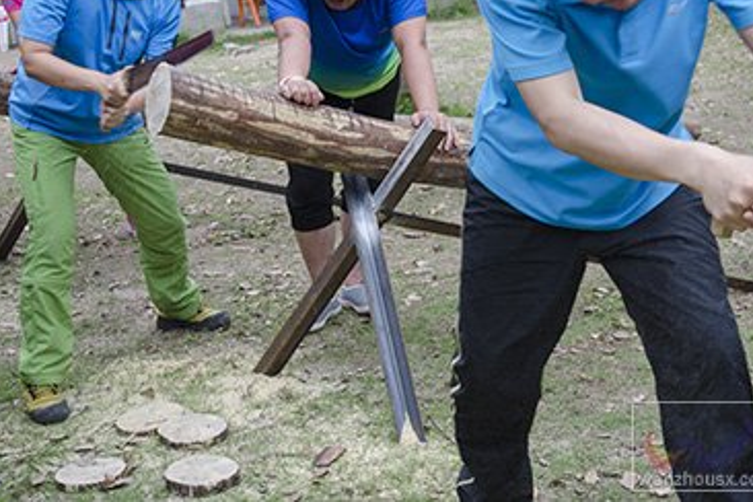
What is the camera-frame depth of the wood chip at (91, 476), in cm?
376.4
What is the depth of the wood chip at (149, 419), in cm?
416.0
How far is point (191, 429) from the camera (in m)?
4.027
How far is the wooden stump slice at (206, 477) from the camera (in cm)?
368.1
